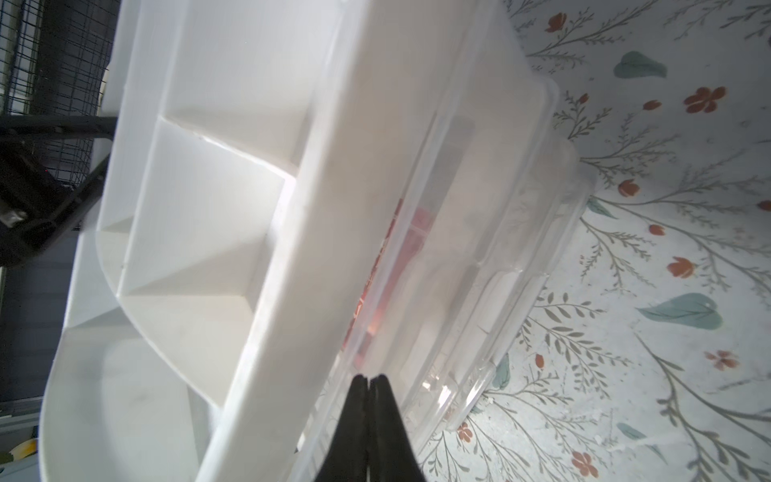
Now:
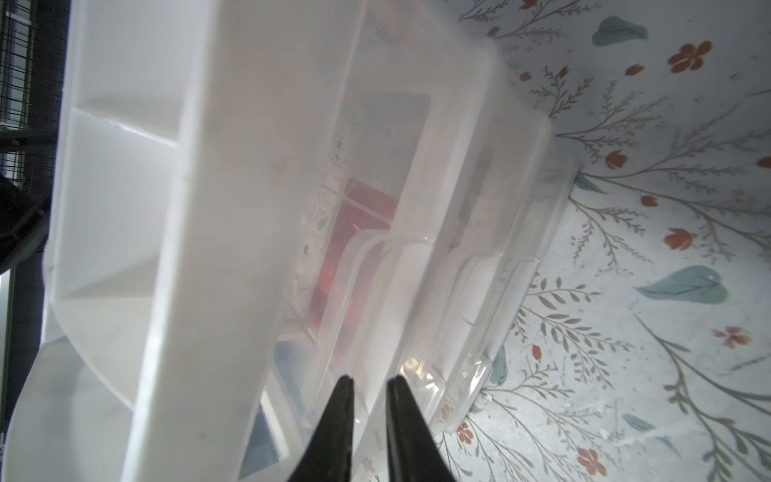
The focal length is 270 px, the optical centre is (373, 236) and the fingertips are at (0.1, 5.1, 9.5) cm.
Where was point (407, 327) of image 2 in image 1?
[439, 337]
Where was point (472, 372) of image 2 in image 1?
[476, 376]
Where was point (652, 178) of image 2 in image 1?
[660, 209]
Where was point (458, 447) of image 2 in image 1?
[457, 444]
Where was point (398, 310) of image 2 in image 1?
[434, 322]
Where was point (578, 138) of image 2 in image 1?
[593, 163]
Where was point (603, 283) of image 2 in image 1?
[608, 302]
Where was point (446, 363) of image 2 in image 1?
[459, 368]
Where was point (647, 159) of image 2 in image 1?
[658, 191]
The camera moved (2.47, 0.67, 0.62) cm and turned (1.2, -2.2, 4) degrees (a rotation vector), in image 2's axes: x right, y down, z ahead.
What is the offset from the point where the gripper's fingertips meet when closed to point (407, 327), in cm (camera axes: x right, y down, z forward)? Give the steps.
In image 1: (439, 337)
Lens distortion: small
Without the rotation = (439, 337) rotated by (-1.2, 2.2, -4) degrees = (458, 339)
Parallax in x = 458 - 407 = 51 px
Pixels from centre = 458 - 373 = 85 px
Depth = (focal length * move right - pixels from centre * move ahead) / parallax = (270 * 2.47 - 85 * 0.62) / 51 = (666.9 - 52.7) / 51 = 614.2 / 51 = 12.0 cm
Right of the camera: about 1.5 cm
Down from the camera: about 3.7 cm
From the fingertips = (right, down, depth) - fingertips = (1.5, 3.7, 12.0) - (0.1, 5.1, 9.5) = (1.4, -1.4, 2.5) cm
Between the fingers? no
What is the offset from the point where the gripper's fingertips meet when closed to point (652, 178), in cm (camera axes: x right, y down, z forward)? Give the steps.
In image 1: (660, 209)
Lens distortion: small
Without the rotation = (660, 209) rotated by (-1.2, 2.2, -4) degrees = (680, 193)
Parallax in x = 680 - 652 = 28 px
Pixels from centre = 680 - 373 = 307 px
Depth = (focal length * move right - pixels from centre * move ahead) / parallax = (270 * 2.47 - 307 * 0.62) / 28 = (666.9 - 190.34) / 28 = 476.56 / 28 = 17.0 cm
Right of the camera: about 17.6 cm
Down from the camera: about -3.4 cm
From the fingertips = (right, down, depth) - fingertips = (17.6, -3.4, 17.0) - (0.1, 5.1, 9.5) = (17.5, -8.5, 7.5) cm
Between the fingers? no
